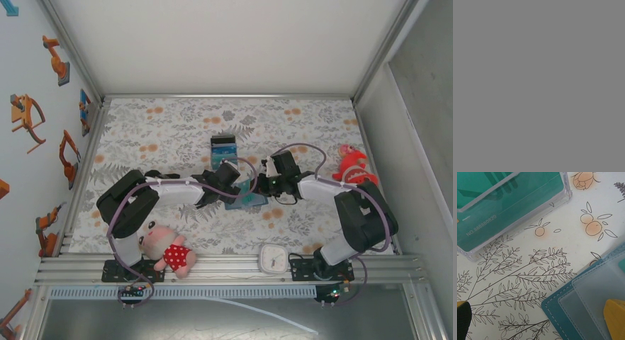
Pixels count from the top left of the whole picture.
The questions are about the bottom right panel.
For alignment with the green chip card at (494, 203), the direction of travel is left.
To be level with the green chip card at (494, 203), the gripper must still advance 3 cm.
Aligning the fingers with the green chip card at (494, 203), as seen in the wrist camera, takes a vertical move of 6 cm up.
